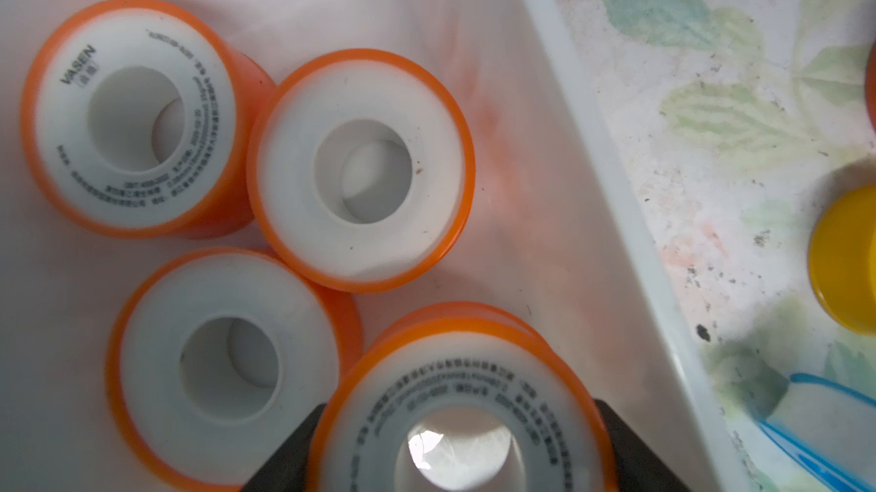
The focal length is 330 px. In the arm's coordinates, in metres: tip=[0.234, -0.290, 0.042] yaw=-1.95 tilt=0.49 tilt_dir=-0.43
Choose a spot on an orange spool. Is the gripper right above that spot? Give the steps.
Orange spool: pixel (132, 53)
Spot straight below the gripper: (457, 359)
Gap right in the picture: about -0.098 m
Gap up in the picture: about 0.099 m
Picture right, in the arm's axes = (cos(yaw), sin(yaw)) = (cos(-1.95), sin(-1.95)) = (-0.370, -0.929)
Picture up, in the arm's axes = (-sin(yaw), cos(yaw)) = (0.929, -0.370)
Move = gap right * picture right + gap up * picture up = -0.098 * (-0.370, -0.929) + 0.099 * (0.929, -0.370) = (0.128, 0.054) m
Target = tip + move = (0.234, -0.290) + (0.128, 0.054) = (0.362, -0.236) m
Length of the move = sqrt(0.128^2 + 0.054^2) = 0.139 m
Lined up (within 0.02 m)? 0.139 >= 0.02, so no
